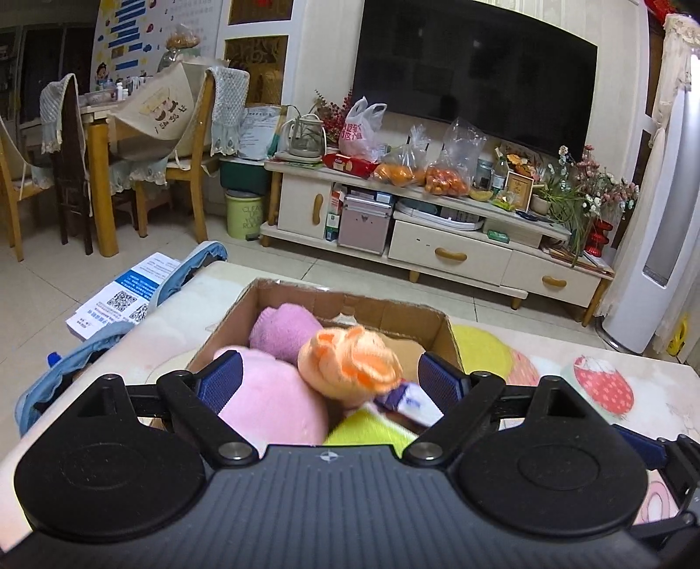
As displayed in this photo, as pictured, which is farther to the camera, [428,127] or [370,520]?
[428,127]

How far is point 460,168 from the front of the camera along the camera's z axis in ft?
4.34

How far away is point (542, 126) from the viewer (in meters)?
1.17

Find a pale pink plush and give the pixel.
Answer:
(271,394)

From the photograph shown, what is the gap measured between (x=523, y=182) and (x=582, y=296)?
1.881ft

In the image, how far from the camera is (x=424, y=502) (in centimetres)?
5.1

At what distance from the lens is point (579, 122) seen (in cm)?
107.8

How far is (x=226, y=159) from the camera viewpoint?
4.730 feet

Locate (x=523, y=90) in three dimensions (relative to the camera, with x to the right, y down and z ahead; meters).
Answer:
(0.832, -0.979, 1.131)

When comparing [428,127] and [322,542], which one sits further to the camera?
[428,127]

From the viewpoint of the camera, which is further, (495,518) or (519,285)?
(519,285)

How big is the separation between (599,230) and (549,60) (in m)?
0.84

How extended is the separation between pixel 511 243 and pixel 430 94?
78.3 cm

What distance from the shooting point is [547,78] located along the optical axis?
1.05 meters

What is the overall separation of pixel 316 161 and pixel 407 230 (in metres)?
0.51

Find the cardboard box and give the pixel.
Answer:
[394,313]

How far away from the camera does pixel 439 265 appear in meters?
1.40

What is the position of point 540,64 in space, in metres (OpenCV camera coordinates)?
(0.910, -1.102, 1.035)

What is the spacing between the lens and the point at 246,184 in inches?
59.36
